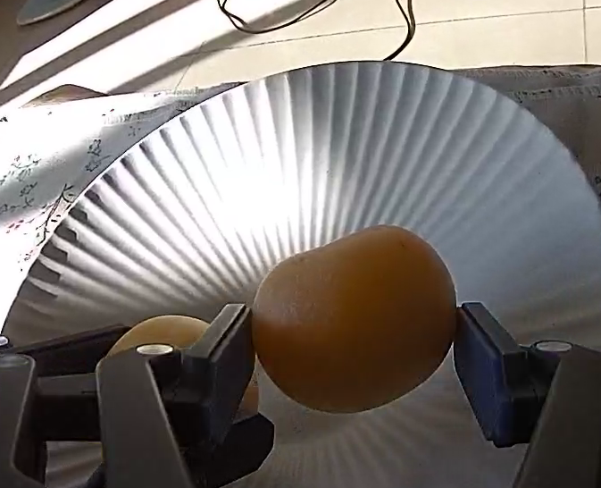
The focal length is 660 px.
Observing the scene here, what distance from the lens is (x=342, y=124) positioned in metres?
0.24

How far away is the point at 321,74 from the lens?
251 mm

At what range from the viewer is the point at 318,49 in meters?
0.89

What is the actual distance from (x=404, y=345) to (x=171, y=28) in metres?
1.06

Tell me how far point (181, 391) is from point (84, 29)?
1280 millimetres

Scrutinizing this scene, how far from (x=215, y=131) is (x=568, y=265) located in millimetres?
149

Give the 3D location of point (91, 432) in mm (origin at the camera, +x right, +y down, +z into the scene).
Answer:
(-32, 29, 97)

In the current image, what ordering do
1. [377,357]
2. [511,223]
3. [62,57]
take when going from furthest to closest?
1. [62,57]
2. [511,223]
3. [377,357]

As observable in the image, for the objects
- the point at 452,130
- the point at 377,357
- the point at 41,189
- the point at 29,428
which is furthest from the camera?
the point at 41,189

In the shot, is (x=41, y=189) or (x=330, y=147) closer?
(x=330, y=147)

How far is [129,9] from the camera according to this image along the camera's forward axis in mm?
1205

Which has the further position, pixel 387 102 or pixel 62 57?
pixel 62 57

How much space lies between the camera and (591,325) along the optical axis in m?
0.15

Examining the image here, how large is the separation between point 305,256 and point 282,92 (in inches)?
5.02

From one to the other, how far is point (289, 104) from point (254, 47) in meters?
0.74

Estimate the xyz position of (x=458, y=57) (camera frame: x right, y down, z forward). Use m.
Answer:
(0.192, -0.225, 0.771)

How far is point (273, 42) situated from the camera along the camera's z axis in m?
0.93

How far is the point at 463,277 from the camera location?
0.20 m

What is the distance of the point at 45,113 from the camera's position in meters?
0.39

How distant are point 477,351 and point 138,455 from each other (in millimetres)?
69

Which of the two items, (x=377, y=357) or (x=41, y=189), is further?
(x=41, y=189)

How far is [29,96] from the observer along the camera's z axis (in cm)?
115.1

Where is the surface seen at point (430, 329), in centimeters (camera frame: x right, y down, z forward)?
(2.6, 1.8, 13.4)
